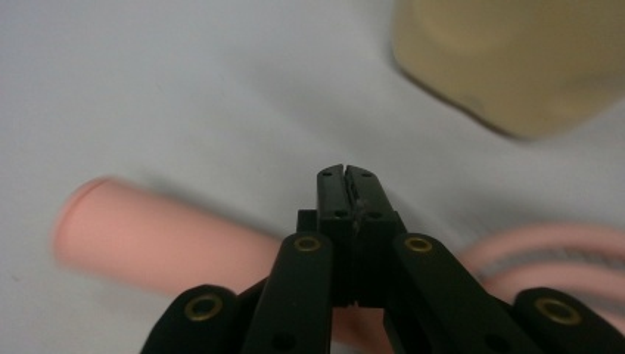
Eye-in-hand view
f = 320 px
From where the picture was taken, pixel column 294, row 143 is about 13.2 cm away.
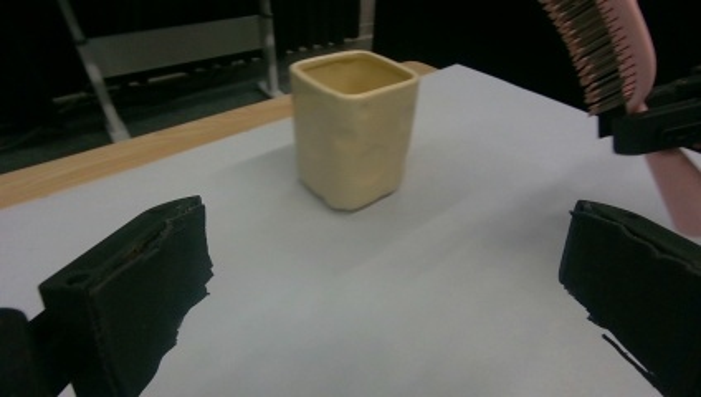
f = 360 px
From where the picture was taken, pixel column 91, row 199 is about 31.4 cm away.
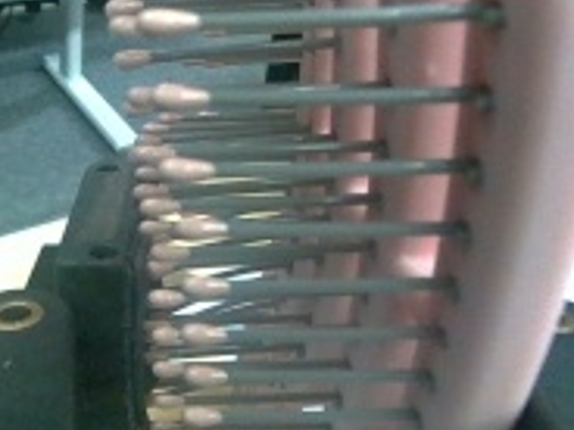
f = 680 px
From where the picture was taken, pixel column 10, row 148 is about 143.1 cm away.
